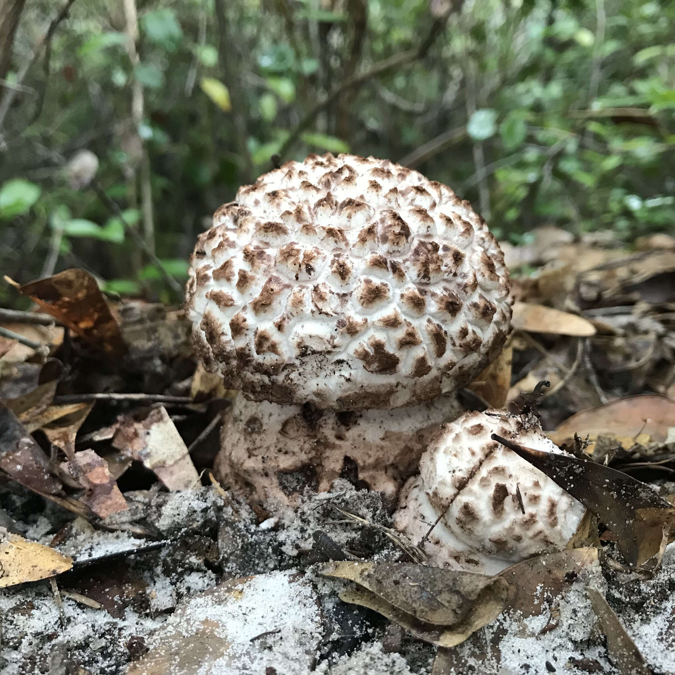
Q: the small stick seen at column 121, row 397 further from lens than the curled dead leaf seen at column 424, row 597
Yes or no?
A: yes
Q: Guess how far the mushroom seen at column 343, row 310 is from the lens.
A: Estimated at 11.0in.
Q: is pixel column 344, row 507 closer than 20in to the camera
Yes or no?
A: yes
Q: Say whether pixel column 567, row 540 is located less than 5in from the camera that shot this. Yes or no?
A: no
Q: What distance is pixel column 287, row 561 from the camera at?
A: 11.5in or so.
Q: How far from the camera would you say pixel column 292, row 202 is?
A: 11.8in.
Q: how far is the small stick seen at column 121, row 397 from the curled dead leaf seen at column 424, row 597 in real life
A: roughly 6.0in
